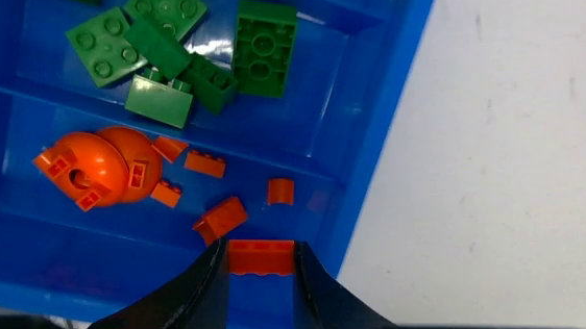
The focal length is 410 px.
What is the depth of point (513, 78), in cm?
27.7
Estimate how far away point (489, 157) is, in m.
0.290
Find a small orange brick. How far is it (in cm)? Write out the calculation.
Position in the image: (199, 161)
Edges: (187, 158), (225, 170)
Size in pixels = sqrt((225 - 187)^2 + (170 - 158)^2) = 40 px
True size: about 2.4 cm
Depth = focal length * true size / size in pixels = 410 * 2.4 / 40 = 24.6 cm
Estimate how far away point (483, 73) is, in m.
0.272
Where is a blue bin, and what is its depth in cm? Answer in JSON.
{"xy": [23, 250], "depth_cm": 21.4}
